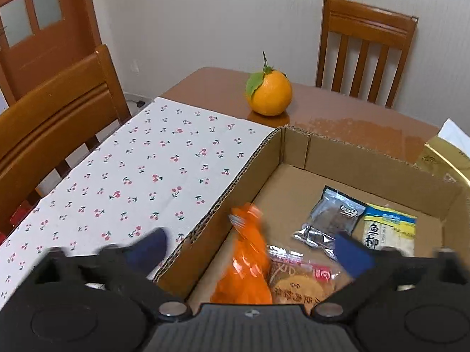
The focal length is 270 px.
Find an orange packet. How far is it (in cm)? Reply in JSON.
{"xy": [246, 261], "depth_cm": 22.2}
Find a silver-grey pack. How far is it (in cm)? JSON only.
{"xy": [332, 215], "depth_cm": 27.4}
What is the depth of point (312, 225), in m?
0.268
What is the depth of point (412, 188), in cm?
28.1
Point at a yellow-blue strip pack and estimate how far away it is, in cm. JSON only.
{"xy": [389, 229], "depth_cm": 26.3}
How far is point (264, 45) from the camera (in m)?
1.172
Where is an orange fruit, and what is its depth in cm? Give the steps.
Position in the image: (268, 93)
Opposite edges: (249, 76), (291, 101)
Apparent size = √((291 - 249)² + (101 - 76)²) = 49 px
True size ≈ 8.1 cm
Distance from the camera = focal length · true size / apparent size = 270 · 8.1 / 49 = 44.6 cm
